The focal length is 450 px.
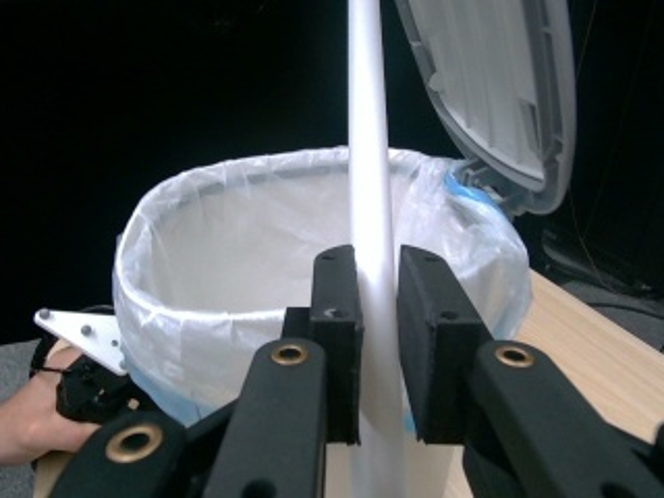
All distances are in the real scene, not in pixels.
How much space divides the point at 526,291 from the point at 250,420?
195 millimetres

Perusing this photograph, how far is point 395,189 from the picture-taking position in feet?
1.10

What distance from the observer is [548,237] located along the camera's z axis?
1.62m

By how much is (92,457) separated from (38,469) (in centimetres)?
43.7

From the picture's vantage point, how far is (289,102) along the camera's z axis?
1075 millimetres

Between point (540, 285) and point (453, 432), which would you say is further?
point (540, 285)

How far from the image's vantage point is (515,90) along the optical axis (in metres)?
0.19

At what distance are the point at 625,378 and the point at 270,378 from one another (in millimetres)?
494

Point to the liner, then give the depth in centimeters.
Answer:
[235,258], 34.8 centimeters

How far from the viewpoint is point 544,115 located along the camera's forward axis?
16.7cm

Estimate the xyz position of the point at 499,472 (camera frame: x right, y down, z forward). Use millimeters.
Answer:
(24, 32, 65)

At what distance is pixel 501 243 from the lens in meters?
0.22

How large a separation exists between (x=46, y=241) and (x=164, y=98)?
1.466 feet

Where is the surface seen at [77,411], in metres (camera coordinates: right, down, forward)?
(-0.186, 0.119, 0.327)

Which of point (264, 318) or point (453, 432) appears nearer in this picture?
point (453, 432)

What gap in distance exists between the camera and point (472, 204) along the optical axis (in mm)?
241

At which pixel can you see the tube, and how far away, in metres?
(370, 208), 0.114 metres

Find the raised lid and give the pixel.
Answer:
[505,94]

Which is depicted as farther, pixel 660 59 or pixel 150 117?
pixel 660 59

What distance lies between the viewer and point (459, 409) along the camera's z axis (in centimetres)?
7.6
